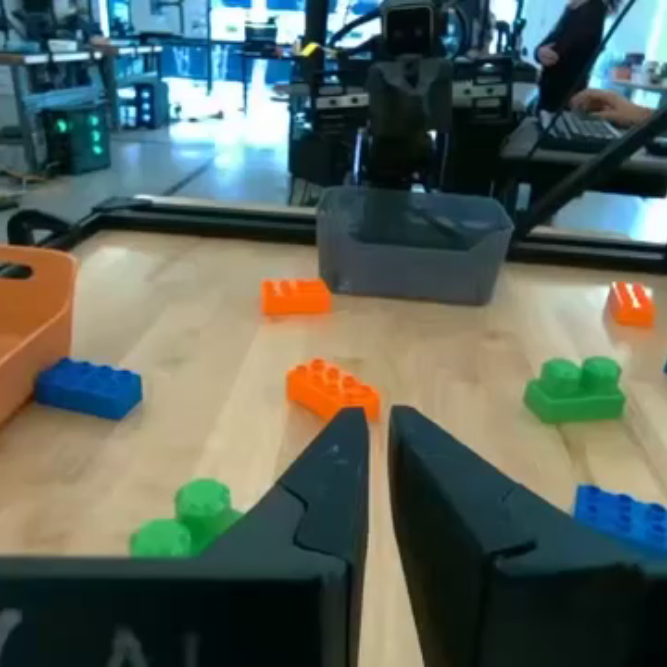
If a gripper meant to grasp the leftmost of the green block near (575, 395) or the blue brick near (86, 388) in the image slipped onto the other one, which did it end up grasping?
the green block
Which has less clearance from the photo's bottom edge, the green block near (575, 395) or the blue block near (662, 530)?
the blue block
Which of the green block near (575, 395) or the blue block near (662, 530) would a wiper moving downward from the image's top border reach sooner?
the green block
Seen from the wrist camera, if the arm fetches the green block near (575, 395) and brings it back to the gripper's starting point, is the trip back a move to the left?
yes
